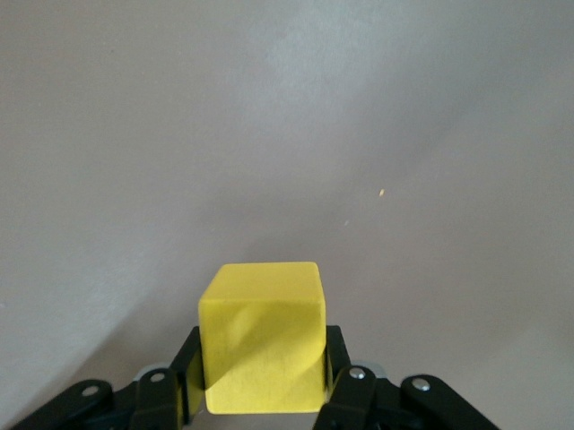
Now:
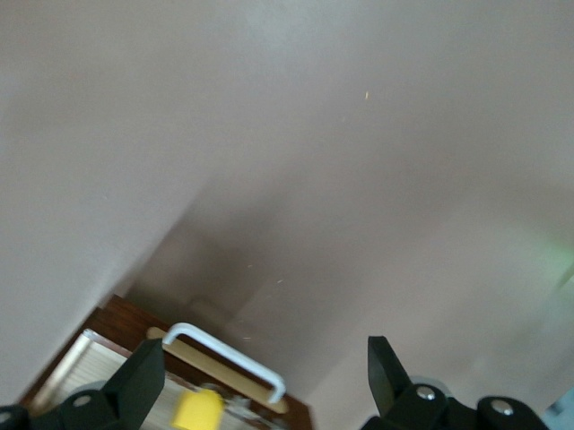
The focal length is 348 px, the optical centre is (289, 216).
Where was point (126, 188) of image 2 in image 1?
[27, 302]
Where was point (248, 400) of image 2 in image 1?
out of view
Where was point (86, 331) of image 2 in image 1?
out of view
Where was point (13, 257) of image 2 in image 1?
out of view
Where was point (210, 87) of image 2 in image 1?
[154, 174]
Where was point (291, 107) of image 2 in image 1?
[268, 208]
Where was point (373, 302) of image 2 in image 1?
out of view
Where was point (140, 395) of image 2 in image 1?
on the gripper
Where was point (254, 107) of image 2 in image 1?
[215, 204]
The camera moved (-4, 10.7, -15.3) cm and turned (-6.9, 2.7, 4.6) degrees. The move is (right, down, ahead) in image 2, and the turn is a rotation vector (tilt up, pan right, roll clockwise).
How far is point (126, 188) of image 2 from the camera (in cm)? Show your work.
In image 1: (27, 302)
Lens distortion: small
Corrected for the turn = (27, 302) rotated by (6.9, -2.7, -4.6) degrees = (14, 282)
Disparity in x = 14 - 126 = -112 px
Pixels from centre = 14 - 289 = -275 px
Depth = (focal length * move right - pixels from centre * move ahead) / disparity = (348 * (-4) - (-275) * (-15.3)) / (-112) = (-1392 - 4207.5) / (-112) = -5599.5 / (-112) = 50.0 cm
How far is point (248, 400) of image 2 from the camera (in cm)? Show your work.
In image 1: out of view, so can't triangulate
Depth by eye ≈ 41.7 cm
